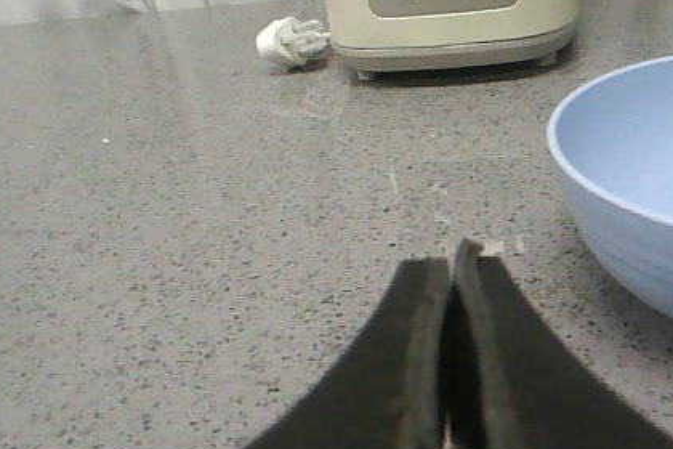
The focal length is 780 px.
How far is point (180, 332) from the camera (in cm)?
27.0
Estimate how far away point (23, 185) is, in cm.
39.6
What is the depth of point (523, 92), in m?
0.434
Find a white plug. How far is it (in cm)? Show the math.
Pixel: (289, 42)
Edge pixels: (293, 18), (293, 66)
Apparent span = 66 − 18 = 48 px
True span ≈ 3.1 cm
Distance from the camera = focal length × true span ÷ apparent span = 780 × 3.1 ÷ 48 = 50.4 cm
